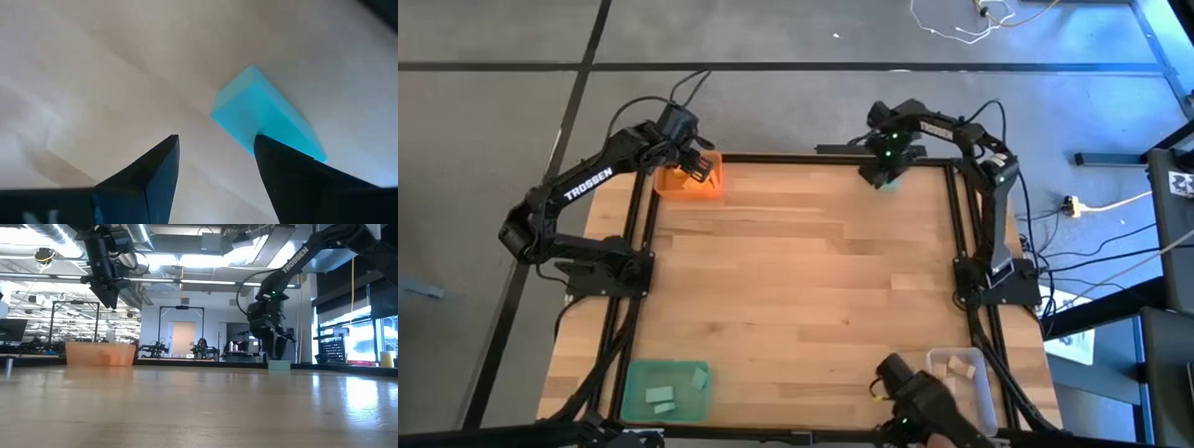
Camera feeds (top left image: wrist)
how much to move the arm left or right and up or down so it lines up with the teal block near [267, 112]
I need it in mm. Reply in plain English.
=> The lateral and vertical move bringing the gripper in line with the teal block near [267, 112] is 25 mm right and 19 mm up.
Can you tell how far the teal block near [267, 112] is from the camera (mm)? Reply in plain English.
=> The depth of the teal block near [267, 112] is 102 mm.
